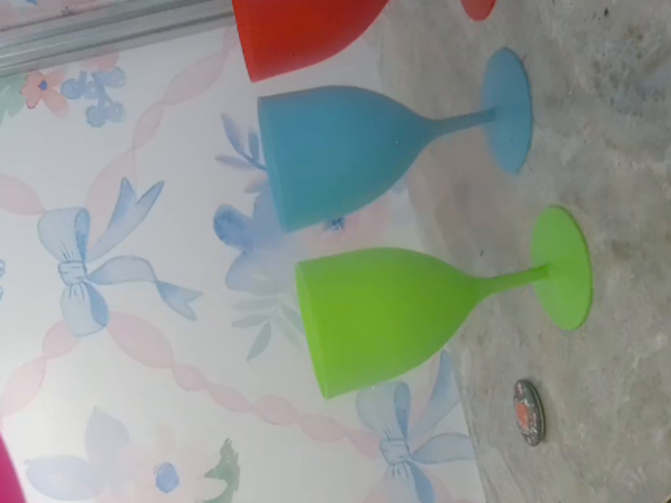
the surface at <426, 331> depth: 15.7 in
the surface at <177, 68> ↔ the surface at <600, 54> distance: 21.5 in
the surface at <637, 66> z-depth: 13.2 in
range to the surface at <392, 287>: 15.3 in
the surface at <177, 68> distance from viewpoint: 31.3 in
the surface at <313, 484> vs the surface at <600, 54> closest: the surface at <600, 54>
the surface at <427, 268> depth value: 15.9 in
